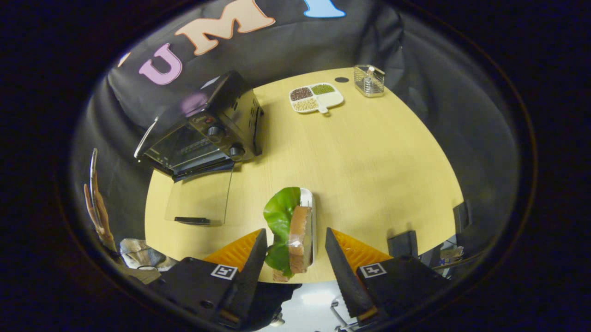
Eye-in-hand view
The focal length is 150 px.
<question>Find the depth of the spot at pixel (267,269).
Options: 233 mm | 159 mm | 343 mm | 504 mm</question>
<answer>233 mm</answer>
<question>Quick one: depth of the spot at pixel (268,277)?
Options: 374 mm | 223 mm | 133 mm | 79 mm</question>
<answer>223 mm</answer>
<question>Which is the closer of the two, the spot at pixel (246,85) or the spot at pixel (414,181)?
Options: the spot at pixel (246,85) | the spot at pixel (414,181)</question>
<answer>the spot at pixel (414,181)</answer>
